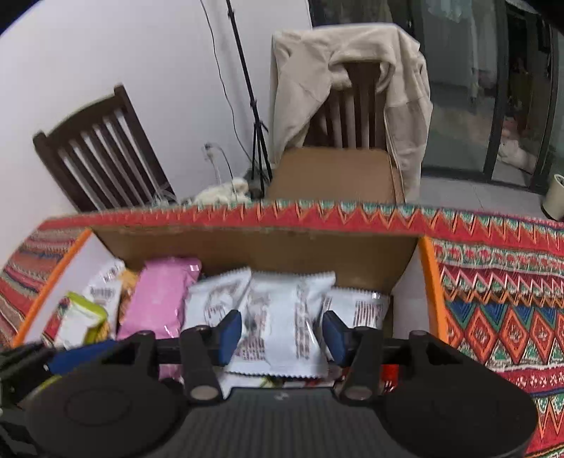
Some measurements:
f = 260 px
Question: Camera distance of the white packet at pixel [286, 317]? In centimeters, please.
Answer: about 15.3 centimeters

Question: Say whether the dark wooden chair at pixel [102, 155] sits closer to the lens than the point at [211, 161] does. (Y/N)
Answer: Y

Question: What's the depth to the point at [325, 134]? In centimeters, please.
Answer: about 86.7 centimeters

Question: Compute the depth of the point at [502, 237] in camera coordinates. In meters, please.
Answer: about 0.213 meters

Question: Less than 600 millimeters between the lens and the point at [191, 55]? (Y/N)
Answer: N

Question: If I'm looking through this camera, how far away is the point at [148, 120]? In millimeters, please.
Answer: about 846 millimeters

